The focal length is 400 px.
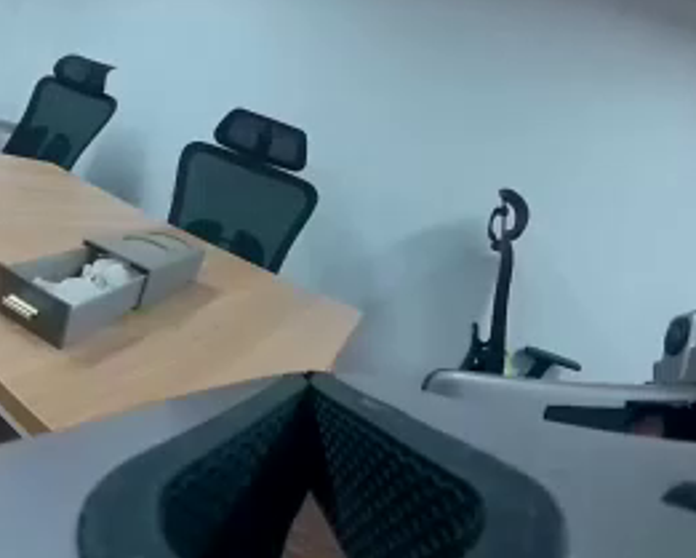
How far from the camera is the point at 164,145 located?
1904mm

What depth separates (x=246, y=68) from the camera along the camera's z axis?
5.842 feet

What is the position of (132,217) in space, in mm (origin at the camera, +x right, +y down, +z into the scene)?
(-586, -150, 995)

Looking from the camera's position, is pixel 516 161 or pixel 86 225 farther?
pixel 516 161

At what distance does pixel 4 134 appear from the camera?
1.66 metres

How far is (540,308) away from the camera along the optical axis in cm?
171.7

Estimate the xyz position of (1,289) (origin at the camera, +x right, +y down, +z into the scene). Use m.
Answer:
(-0.372, 0.031, 0.353)

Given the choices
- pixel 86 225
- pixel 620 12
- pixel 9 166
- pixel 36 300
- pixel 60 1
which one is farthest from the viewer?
pixel 60 1

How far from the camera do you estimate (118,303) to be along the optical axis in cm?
46.6

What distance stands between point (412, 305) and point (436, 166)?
2.020ft

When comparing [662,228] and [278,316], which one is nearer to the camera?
[278,316]

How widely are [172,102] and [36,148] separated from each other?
0.74m

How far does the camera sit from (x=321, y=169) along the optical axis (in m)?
1.79

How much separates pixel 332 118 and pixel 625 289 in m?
1.53

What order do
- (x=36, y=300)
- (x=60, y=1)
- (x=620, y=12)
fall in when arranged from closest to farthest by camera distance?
(x=36, y=300), (x=620, y=12), (x=60, y=1)

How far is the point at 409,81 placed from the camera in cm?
167.0

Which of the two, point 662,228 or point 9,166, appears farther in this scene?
point 662,228

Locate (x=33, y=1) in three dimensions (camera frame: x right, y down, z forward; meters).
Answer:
(-2.251, -1.885, 1.901)

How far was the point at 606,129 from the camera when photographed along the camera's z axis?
1562 millimetres

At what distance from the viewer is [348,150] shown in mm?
1759

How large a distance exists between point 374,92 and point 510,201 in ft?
2.67

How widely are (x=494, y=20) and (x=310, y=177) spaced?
1.14 meters

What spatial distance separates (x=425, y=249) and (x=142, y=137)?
5.214 feet
